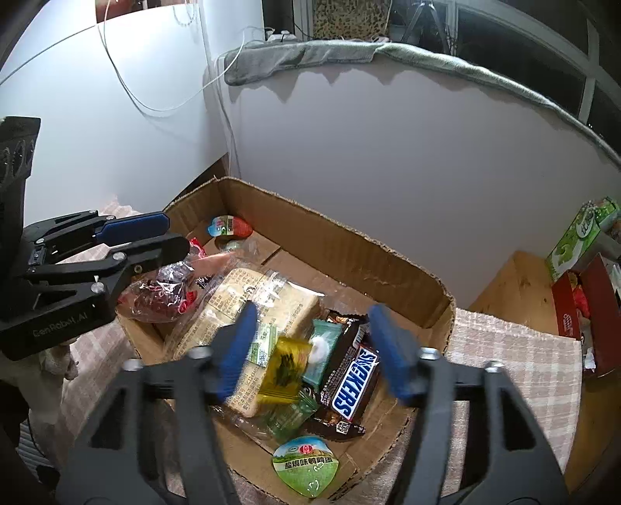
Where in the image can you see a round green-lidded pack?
(307, 462)

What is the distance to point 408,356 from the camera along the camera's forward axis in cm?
7.4

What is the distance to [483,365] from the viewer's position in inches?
5.99

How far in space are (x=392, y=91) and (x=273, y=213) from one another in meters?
0.410

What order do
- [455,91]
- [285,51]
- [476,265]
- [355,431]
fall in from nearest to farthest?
[355,431], [455,91], [285,51], [476,265]

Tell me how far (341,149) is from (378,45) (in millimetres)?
285

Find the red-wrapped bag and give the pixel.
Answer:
(163,295)

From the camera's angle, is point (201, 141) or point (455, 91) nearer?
point (455, 91)

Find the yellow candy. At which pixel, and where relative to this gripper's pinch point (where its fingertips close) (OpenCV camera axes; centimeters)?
(285, 369), offset (-1.7, 3.8, 0.1)

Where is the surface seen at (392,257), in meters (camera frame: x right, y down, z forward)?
(0.058, 0.009, 0.166)

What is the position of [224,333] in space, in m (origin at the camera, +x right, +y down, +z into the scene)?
(-0.035, 0.035, 0.087)

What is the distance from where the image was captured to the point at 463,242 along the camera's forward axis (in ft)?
2.002

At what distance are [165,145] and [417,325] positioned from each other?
633 millimetres

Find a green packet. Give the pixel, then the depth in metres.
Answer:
[324,346], 0.142 metres

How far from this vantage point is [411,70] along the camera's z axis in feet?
1.192

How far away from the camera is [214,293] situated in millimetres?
168

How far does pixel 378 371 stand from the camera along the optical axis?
14.5cm

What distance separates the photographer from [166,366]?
0.216 feet

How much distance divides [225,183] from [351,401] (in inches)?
9.35

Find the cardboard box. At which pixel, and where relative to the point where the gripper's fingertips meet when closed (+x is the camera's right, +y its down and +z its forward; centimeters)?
(408, 268), offset (6.8, -2.0, 3.2)

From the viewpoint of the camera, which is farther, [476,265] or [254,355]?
[476,265]

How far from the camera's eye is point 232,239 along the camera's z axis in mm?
245
